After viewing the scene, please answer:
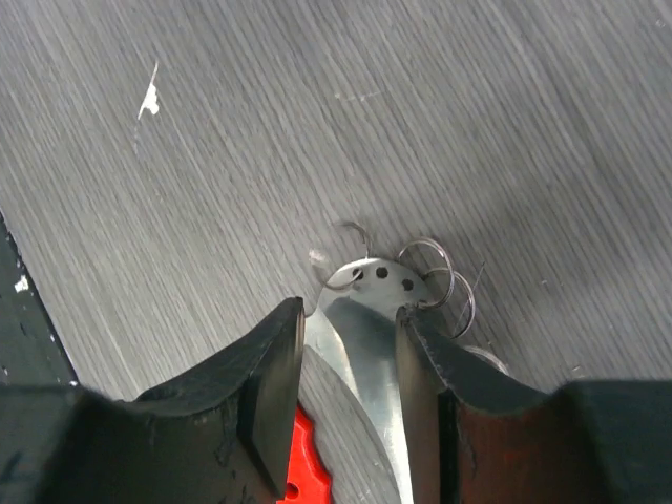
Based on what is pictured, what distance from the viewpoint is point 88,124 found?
19.6cm

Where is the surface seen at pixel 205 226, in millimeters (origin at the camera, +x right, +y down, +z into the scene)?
(-51, -10, 180)

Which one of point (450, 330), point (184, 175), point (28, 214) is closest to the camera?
point (450, 330)

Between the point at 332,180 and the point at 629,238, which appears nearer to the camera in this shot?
the point at 629,238

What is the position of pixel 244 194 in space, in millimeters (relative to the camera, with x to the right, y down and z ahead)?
(-34, -22, 173)

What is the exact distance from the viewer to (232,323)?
0.591 feet

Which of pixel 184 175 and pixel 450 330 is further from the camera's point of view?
pixel 184 175

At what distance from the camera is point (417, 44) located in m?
0.147

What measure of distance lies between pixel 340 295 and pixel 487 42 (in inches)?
3.73

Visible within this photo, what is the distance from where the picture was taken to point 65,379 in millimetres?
213

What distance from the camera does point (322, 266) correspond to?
6.48 inches

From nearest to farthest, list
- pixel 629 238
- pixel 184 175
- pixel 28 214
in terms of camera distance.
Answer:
pixel 629 238, pixel 184 175, pixel 28 214

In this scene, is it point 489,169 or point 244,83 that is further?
point 244,83

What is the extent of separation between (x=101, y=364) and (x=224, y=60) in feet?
0.463

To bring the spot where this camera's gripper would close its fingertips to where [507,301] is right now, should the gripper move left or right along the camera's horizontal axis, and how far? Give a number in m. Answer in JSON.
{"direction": "right", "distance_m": 0.051}

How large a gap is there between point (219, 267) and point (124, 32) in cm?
10.2

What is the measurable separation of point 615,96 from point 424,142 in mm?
57

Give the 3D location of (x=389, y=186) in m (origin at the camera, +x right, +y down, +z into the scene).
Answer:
(0.018, -0.022, 0.154)

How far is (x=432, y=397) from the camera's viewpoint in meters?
0.079

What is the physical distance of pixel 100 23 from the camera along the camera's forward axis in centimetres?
18.9

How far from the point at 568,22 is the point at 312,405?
0.153 m

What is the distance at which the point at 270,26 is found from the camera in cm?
16.4

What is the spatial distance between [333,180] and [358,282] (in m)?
0.037

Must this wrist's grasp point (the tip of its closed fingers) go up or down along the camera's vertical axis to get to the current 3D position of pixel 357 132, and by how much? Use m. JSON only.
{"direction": "up", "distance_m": 0.061}

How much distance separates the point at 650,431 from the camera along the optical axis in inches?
1.23

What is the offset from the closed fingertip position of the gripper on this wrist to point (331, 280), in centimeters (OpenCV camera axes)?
(-0.5, -1.0, 1.3)

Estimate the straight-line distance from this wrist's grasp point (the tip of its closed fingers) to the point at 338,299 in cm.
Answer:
1.3
